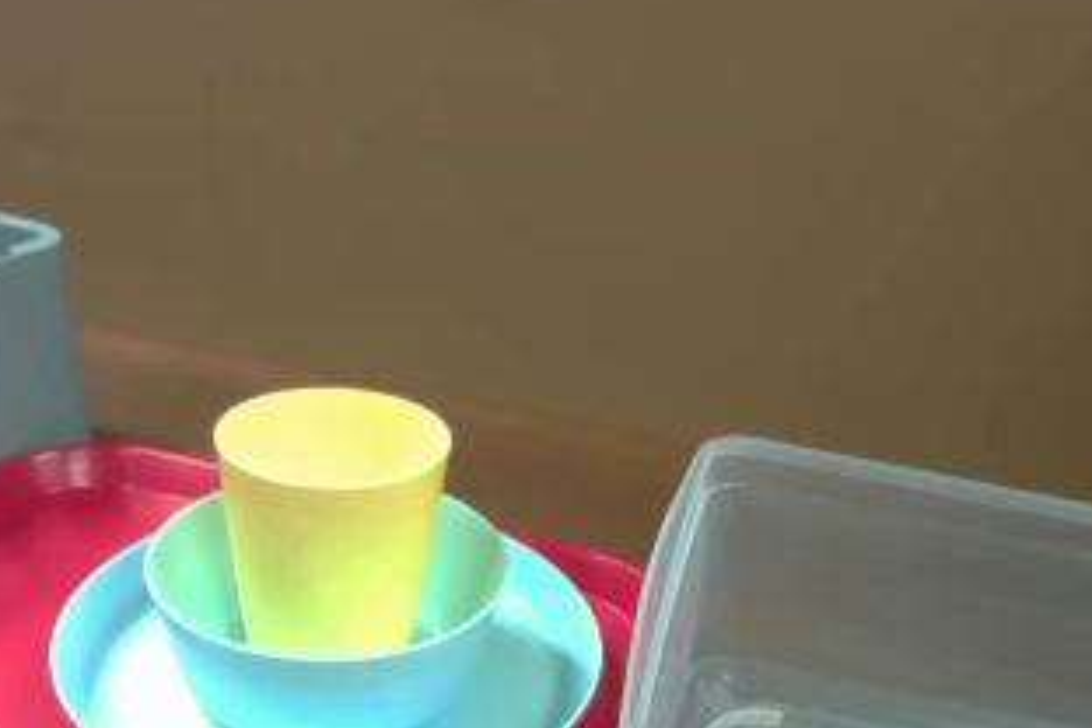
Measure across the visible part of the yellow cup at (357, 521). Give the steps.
Physical span: about 6.2 cm
Opposite edges: (229, 521), (432, 521)
Apparent span = 432 - 229 = 203 px
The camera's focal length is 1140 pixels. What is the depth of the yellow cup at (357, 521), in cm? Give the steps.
Distance from the camera = focal length * physical span / apparent span = 1140 * 6.2 / 203 = 34.8 cm
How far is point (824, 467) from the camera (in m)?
0.385
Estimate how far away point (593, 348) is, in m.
0.624
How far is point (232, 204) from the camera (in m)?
0.628
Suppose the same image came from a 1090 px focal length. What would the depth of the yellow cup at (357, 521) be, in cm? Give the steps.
Distance from the camera = focal length * physical span / apparent span = 1090 * 6.2 / 203 = 33.3 cm
